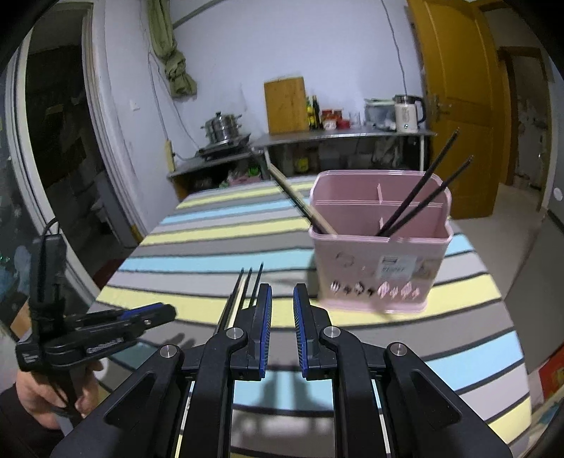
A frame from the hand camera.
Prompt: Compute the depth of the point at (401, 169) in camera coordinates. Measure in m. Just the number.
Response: 1.384

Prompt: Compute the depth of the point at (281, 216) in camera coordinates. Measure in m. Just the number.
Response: 0.473

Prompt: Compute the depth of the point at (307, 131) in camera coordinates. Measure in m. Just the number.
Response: 1.428

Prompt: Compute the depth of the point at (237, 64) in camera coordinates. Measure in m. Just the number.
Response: 1.280

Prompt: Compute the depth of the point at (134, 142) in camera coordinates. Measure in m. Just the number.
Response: 1.057

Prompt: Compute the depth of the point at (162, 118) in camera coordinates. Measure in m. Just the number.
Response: 1.261

